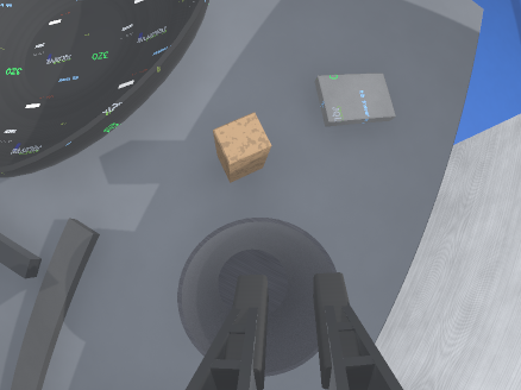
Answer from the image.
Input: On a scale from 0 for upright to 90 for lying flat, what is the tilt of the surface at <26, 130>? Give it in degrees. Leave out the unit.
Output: 62
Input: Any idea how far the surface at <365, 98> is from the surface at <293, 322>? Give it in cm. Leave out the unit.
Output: 16.8
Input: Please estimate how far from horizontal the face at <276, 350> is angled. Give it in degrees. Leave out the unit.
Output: 78
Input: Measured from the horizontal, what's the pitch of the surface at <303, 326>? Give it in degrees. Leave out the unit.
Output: 77
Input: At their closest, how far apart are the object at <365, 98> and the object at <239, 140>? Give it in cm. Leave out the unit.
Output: 5.6
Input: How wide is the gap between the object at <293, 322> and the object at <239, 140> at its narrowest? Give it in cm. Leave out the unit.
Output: 3.2
